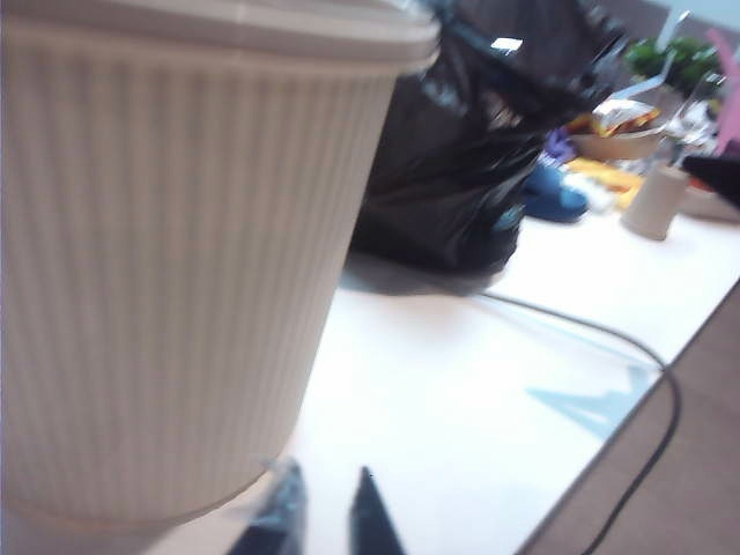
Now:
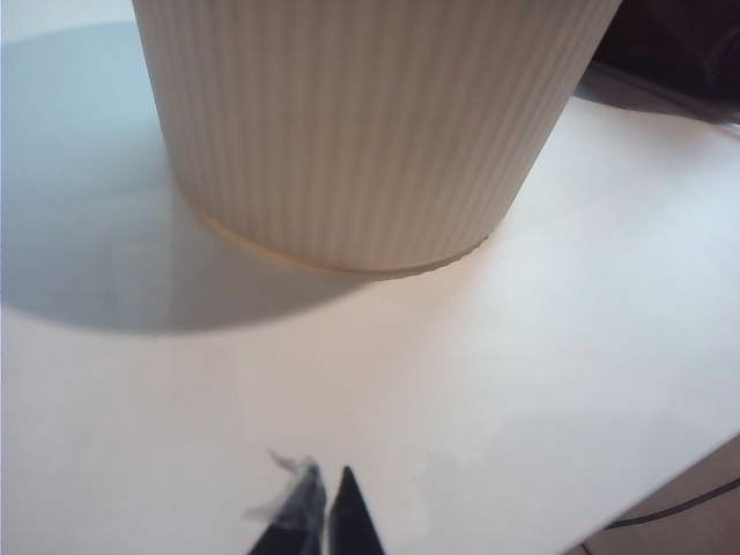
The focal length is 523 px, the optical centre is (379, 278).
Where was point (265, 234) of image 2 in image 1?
[63, 512]
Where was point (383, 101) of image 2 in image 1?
[150, 416]
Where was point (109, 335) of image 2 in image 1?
out of view
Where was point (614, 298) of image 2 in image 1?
[384, 490]
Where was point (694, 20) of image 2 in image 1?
[427, 231]
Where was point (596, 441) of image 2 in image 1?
out of view
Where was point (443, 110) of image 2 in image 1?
[203, 408]
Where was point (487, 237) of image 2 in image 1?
[278, 454]
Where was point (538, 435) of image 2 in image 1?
out of view
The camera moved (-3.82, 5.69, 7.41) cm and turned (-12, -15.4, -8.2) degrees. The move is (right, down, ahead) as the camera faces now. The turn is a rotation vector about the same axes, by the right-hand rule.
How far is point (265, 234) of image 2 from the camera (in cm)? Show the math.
In image 1: (63, 512)
Lens distortion: small
Corrected for the turn = (63, 512) rotated by (12, 15.4, 8.2) degrees = (226, 342)
Parallax in y = 342 - 234 = 108 px
Pixels from centre = 342 - 278 = 64 px
Depth = (focal length * move down - pixels from centre * move ahead) / parallax = (523 * 5.69 - 64 * 7.41) / 108 = (2975.87 - 474.24) / 108 = 2501.63 / 108 = 23.2 cm
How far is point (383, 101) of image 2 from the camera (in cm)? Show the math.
In image 1: (150, 416)
Lens distortion: small
Corrected for the turn = (150, 416) rotated by (12, 15.4, 8.2) degrees = (299, 276)
Parallax in y = 276 - 101 = 175 px
Pixels from centre = 276 - 278 = -2 px
Depth = (focal length * move down - pixels from centre * move ahead) / parallax = (523 * 5.69 - (-2) * 7.41) / 175 = (2975.87 - (-14.82)) / 175 = 2990.69 / 175 = 17.1 cm
